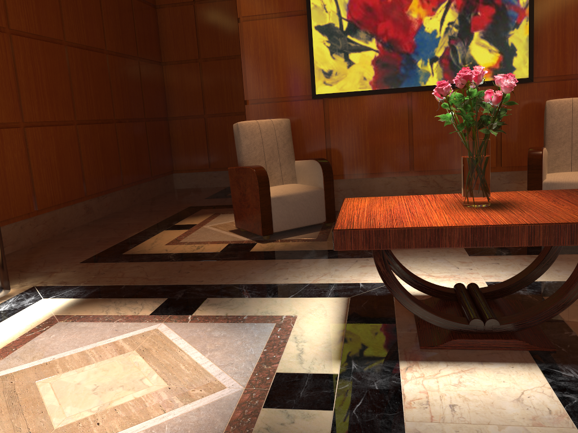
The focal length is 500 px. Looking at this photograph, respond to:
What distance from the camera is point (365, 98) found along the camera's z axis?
481cm

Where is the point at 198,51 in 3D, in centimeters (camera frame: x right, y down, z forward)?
(-131, -211, 725)

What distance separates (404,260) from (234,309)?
1.24 m

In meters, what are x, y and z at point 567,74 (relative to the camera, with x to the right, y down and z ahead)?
(2.49, -1.09, 4.47)

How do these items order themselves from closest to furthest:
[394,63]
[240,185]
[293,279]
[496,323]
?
[496,323] < [293,279] < [240,185] < [394,63]

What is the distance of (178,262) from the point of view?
141 inches

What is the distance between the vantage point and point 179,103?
24.3ft

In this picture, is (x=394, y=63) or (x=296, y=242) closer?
(x=296, y=242)

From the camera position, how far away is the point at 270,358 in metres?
2.06

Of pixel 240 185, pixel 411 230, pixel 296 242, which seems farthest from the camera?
pixel 240 185

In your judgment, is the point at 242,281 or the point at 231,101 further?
the point at 231,101

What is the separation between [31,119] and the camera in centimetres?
453

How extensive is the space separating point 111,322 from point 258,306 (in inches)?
29.8

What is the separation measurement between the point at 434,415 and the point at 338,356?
1.66ft

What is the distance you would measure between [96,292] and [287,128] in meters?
2.27

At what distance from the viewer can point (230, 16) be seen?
707cm

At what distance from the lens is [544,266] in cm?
230

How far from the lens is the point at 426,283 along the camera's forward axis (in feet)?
7.96

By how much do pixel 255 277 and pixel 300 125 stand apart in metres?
2.23

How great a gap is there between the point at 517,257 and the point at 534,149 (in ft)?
3.78

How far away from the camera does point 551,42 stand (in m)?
4.45

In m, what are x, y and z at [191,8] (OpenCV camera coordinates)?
(-1.40, -2.68, 7.14)

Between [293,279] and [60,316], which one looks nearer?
[60,316]
